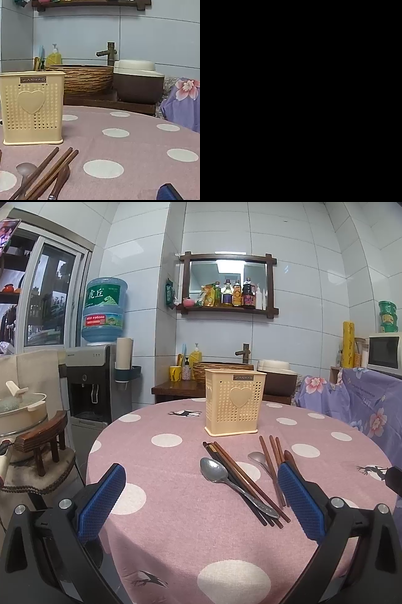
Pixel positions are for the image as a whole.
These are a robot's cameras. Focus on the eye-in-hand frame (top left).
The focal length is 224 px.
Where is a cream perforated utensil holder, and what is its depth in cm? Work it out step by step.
Pixel: (33, 107)
Endpoints: (31, 71), (33, 144)
Span in pixels = sqrt((33 - 31)^2 + (144 - 71)^2) = 73 px
Actual span: about 15.7 cm
Distance from the camera = focal length * actual span / span in pixels = 224 * 15.7 / 73 = 48.2 cm
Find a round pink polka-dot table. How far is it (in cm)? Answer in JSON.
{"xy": [139, 190], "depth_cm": 31.5}
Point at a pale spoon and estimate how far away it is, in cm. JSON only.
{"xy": [25, 169], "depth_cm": 36.6}
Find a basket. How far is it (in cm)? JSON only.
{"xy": [84, 77], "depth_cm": 102.6}
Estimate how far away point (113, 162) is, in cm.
40.4
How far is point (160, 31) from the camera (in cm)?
122.9
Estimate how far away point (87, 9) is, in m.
1.319
